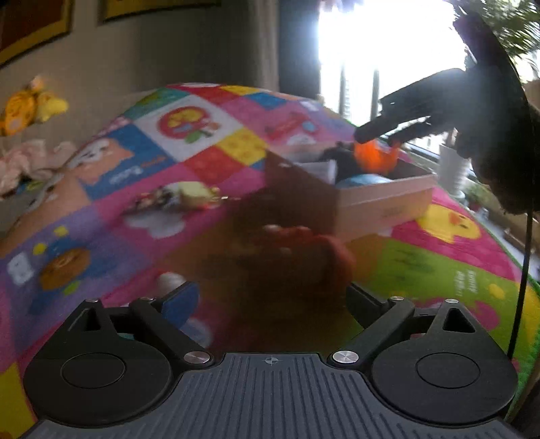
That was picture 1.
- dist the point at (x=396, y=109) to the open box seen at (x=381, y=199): 12.1 centimeters
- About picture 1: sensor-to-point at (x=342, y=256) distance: 19.0 centimeters
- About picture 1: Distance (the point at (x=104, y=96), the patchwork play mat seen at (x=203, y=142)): 110.5 centimeters
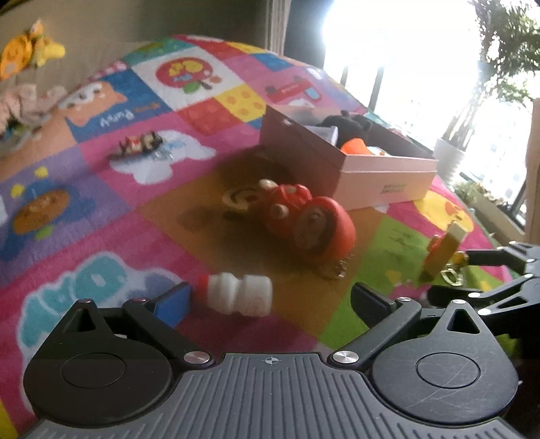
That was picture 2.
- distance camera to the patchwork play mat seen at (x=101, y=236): 18.9 centimeters
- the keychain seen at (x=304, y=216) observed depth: 18.7 centimeters
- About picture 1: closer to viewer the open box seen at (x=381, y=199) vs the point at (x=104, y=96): The open box seen at (x=381, y=199)
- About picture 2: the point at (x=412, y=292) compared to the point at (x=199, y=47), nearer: The point at (x=412, y=292)
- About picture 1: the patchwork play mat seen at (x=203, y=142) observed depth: 51.6 centimeters
